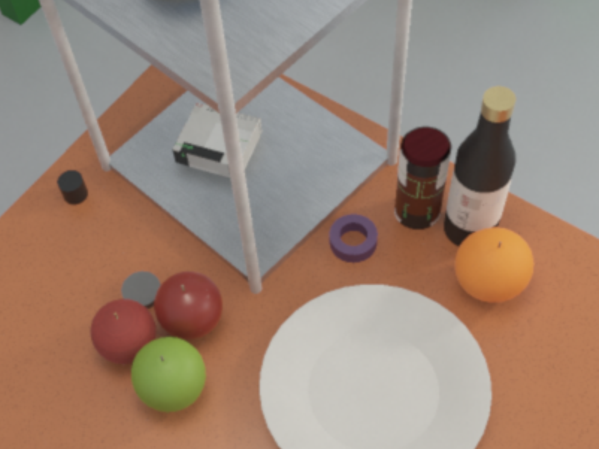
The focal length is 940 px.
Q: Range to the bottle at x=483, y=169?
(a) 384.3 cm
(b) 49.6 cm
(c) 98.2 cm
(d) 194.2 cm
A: (c) 98.2 cm
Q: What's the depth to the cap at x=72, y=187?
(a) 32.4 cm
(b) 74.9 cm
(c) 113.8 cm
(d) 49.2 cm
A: (c) 113.8 cm
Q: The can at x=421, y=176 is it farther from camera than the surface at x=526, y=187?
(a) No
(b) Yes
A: (a) No
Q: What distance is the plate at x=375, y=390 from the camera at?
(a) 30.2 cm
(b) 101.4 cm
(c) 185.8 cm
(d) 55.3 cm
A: (b) 101.4 cm
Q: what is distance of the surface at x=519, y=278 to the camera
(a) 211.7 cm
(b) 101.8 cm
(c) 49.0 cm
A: (b) 101.8 cm
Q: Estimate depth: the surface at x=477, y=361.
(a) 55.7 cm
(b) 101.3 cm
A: (b) 101.3 cm
